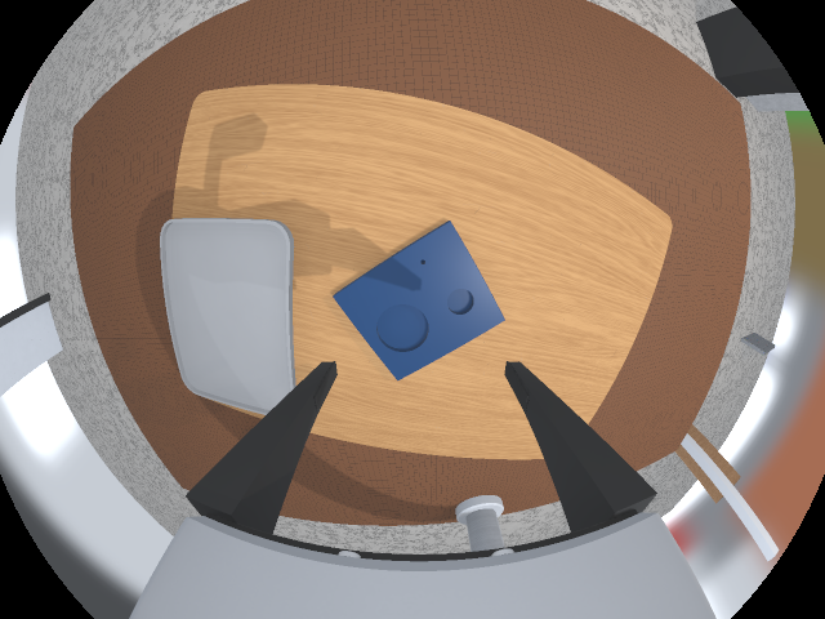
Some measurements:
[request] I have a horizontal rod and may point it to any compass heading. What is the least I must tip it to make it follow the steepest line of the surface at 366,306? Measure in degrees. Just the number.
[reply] 0
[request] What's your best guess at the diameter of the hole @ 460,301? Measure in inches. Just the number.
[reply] 1
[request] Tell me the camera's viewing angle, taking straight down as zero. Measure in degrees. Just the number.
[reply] 20
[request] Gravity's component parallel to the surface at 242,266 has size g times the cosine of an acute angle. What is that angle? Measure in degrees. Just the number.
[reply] 90
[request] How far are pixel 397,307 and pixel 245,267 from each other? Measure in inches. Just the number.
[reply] 7
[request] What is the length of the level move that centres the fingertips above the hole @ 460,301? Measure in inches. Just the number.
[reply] 2
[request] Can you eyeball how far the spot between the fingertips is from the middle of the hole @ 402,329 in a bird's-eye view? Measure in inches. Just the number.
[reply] 1
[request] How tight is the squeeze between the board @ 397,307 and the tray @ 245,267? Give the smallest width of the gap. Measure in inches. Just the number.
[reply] 2
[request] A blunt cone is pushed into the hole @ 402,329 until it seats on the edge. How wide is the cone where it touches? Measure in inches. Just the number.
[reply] 2
